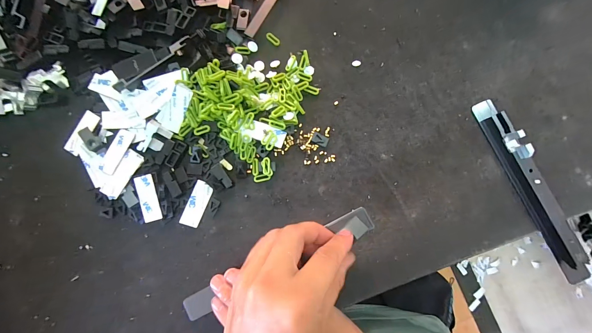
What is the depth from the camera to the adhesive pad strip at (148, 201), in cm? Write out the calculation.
Edges: (141, 175), (154, 221)
Actual span parallel to the image plane ≈ 5.3 cm
Apparent span = √((154 - 141)² + (221 - 175)²) = 48 px
Focal length ≈ 250 px
Depth = focal length · actual span / apparent span = 250 · 5.3 / 48 = 27.6 cm
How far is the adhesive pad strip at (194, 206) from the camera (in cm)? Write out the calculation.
Edges: (205, 182), (186, 225)
Actual span parallel to the image plane ≈ 5.3 cm
Apparent span = √((205 - 186)² + (225 - 182)²) = 47 px
Depth = focal length · actual span / apparent span = 250 · 5.3 / 47 = 28.2 cm
